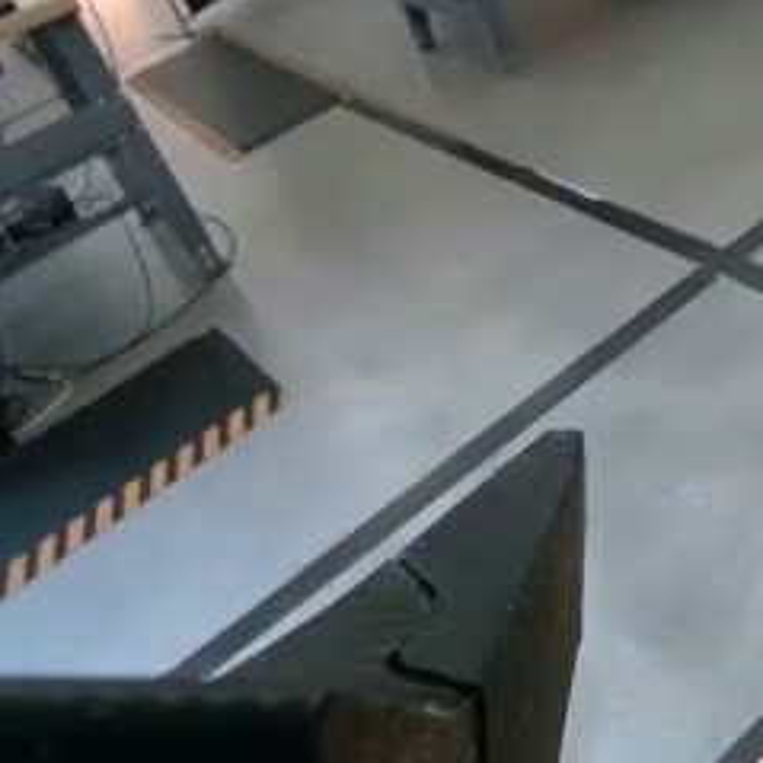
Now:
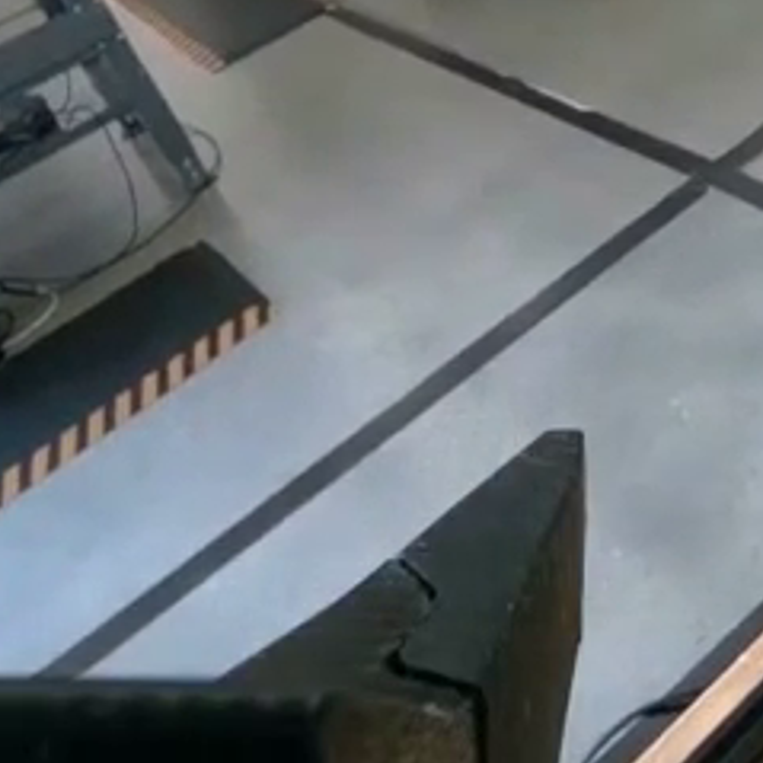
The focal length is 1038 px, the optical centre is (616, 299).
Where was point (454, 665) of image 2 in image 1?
on the gripper
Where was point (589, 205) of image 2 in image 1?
[599, 293]
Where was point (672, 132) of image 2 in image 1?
[680, 220]
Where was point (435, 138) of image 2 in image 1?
[447, 226]
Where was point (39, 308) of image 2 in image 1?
[52, 394]
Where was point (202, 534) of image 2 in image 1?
[208, 626]
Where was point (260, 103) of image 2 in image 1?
[275, 192]
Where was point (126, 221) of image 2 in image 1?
[140, 308]
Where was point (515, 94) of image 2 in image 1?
[526, 182]
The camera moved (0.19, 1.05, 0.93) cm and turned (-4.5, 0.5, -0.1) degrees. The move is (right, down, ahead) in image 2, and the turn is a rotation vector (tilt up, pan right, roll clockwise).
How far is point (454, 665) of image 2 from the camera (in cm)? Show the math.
Same point in image 1: it moves with the camera, so can't triangulate
Estimated depth ~ 6.0 cm
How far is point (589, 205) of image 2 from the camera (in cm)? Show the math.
Same point in image 1: (599, 293)
Lens distortion: small
With the camera's turn undone = (599, 293) rotated by (4.5, -0.5, 0.1) degrees = (590, 211)
Disparity in y = 211 - 205 = 6 px, too small to triangulate
Estimated depth ~ 242.0 cm
